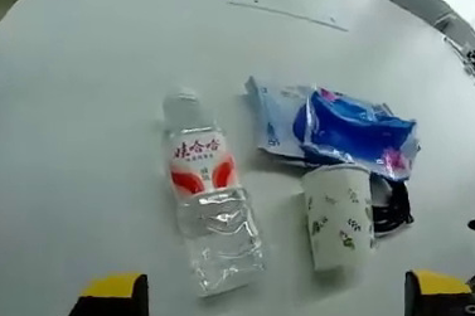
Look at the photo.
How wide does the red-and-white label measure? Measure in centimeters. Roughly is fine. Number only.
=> 5
